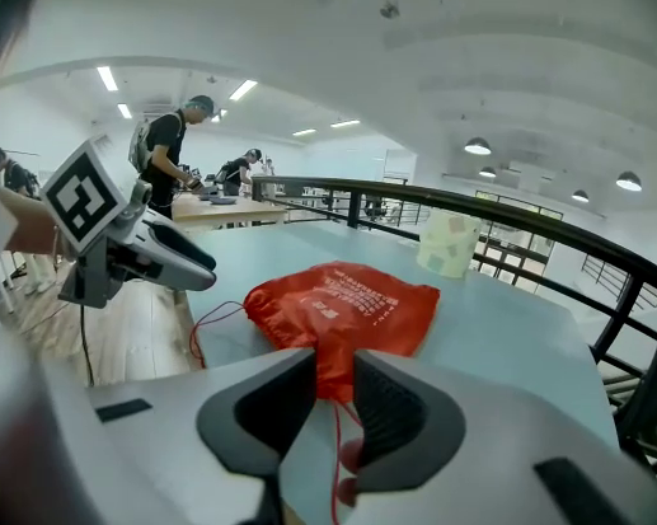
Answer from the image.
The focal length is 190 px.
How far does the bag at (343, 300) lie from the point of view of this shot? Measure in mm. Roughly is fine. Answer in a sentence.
That's 323 millimeters.
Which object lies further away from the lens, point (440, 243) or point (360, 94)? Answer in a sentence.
Point (360, 94) is deeper.
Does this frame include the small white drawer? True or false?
false
